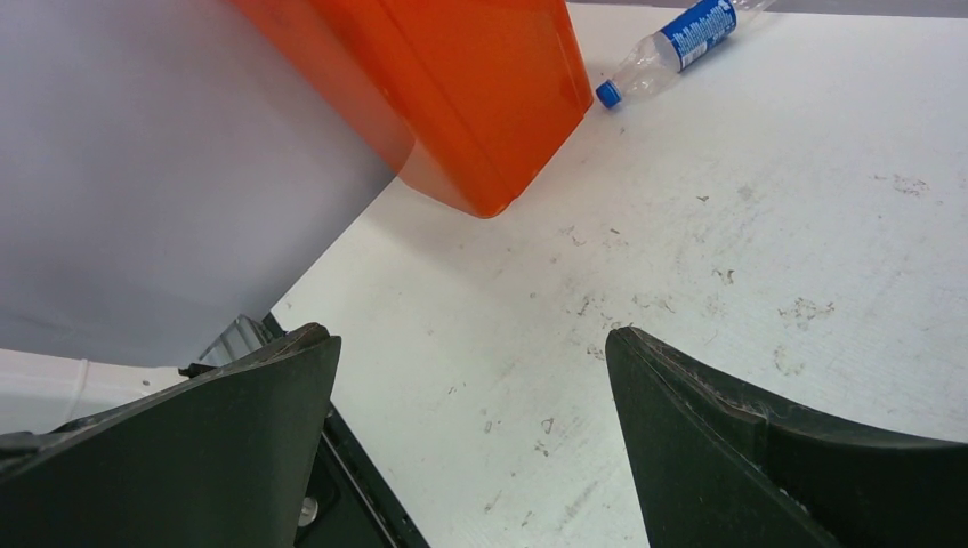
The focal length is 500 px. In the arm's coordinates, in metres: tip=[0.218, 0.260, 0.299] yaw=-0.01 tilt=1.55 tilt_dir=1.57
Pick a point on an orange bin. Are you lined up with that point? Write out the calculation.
Orange bin: at (452, 77)
Going straight down, the gripper lands at: (669, 526)
Error right in the picture ≈ -0.086 m
Error up in the picture ≈ 0.381 m
Picture right, in the arm's axes = (cos(yaw), sin(yaw)) = (cos(-0.01), sin(-0.01)) = (1.000, -0.010)
Picture up, in the arm's axes = (-sin(yaw), cos(yaw)) = (0.010, 1.000)
Move = error right · picture right + error up · picture up = -0.086 · (1.000, -0.010) + 0.381 · (0.010, 1.000) = (-0.082, 0.382) m
Goal = tip + move = (0.218, 0.260) + (-0.082, 0.382) = (0.136, 0.642) m
Distance to move = √((-0.082)² + 0.382²) = 0.391 m
Lined up (within 0.02 m)? 0.391 ≥ 0.02, so no
